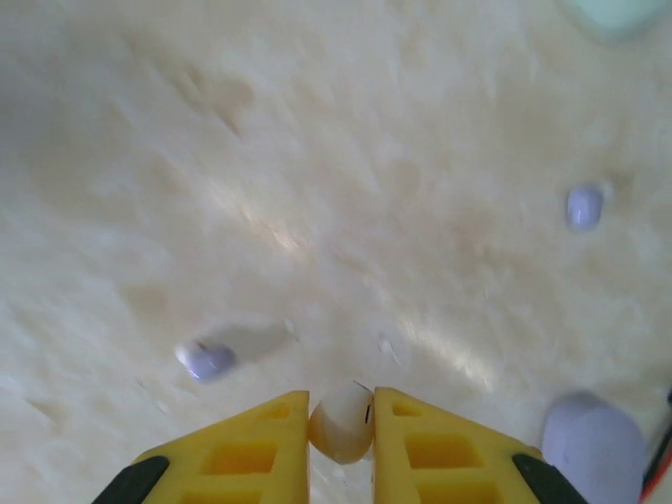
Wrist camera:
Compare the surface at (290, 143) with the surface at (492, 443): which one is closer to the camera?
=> surface at (492, 443)
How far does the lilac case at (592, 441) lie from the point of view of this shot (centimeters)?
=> 19.6
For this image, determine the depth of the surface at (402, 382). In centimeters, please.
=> 21.9
